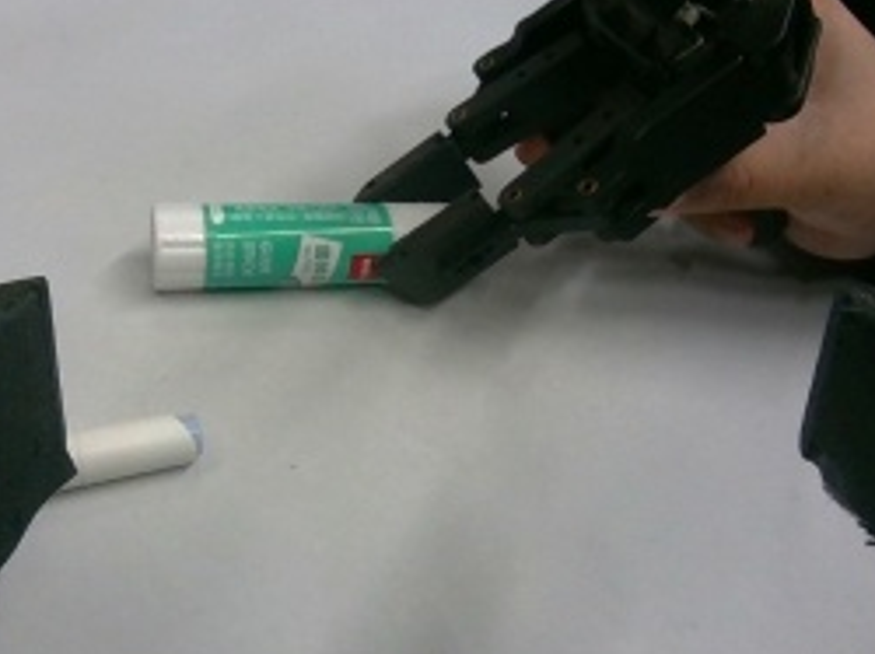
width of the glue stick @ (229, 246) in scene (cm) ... 2.4
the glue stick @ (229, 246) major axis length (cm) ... 7.0
